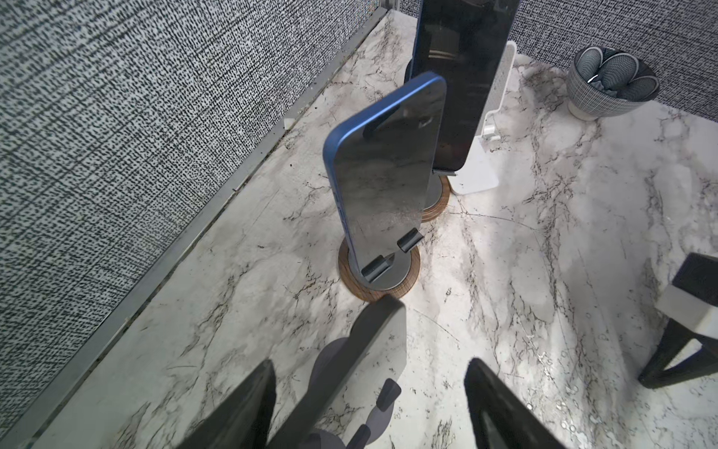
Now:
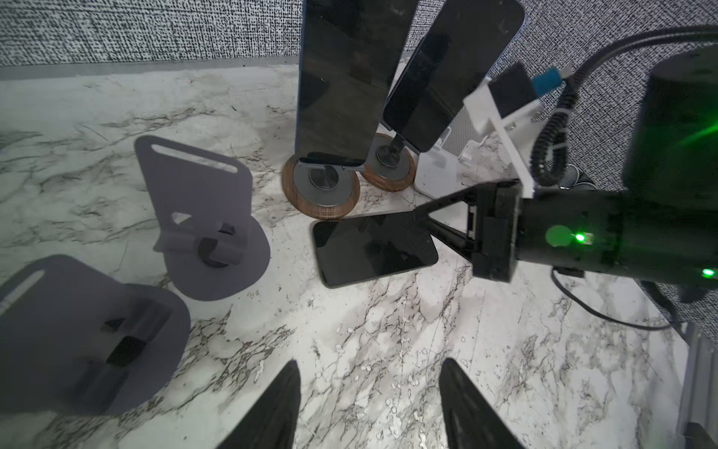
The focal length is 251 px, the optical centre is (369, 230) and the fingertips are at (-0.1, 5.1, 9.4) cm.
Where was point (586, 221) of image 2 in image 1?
out of view
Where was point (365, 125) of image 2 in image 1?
[411, 212]
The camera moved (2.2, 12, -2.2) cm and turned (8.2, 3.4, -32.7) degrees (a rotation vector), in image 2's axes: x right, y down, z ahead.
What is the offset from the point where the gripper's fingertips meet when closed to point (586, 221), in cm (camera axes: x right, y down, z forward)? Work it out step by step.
Same point in image 1: out of view, so can't triangulate
Depth by eye ≈ 16.9 cm
Right of the camera = (x − centre x) × depth ÷ focal length = (586 − 369) × 16.9 ÷ 251 = 14.6 cm
Down from the camera = (y − centre y) × depth ÷ focal length = (221 − 230) × 16.9 ÷ 251 = -0.6 cm
Offset = (right, down, depth) − fingertips = (14.6, -0.6, 16.9) − (-0.1, 5.1, 9.4) = (14.7, -5.7, 7.5) cm
Would the fingertips close on that exact spot? no
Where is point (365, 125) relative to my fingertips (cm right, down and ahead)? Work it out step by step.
Same point in image 1: (411, 212)
Lens distortion: small
With the camera's turn undone = (411, 212) rotated by (-8.2, -3.4, 32.7) degrees = (390, 267)
Disparity in y = 267 − 125 = 142 px
Pixels from centre = 267 − 230 = 37 px
Depth = (focal length × move down − pixels from centre × move ahead) ÷ disparity = (251 × 12 − 37 × (-2.2)) ÷ 142 = (3012 − (-81.4)) ÷ 142 = 3093.4 ÷ 142 = 21.8 cm
Right of the camera ≈ -0.3 cm
Down from the camera ≈ -8.5 cm
Offset = (right, down, depth) − fingertips = (-0.3, -8.5, 21.8) − (-0.1, 5.1, 9.4) = (-0.2, -13.6, 12.4) cm
Would the fingertips close on that exact spot? no
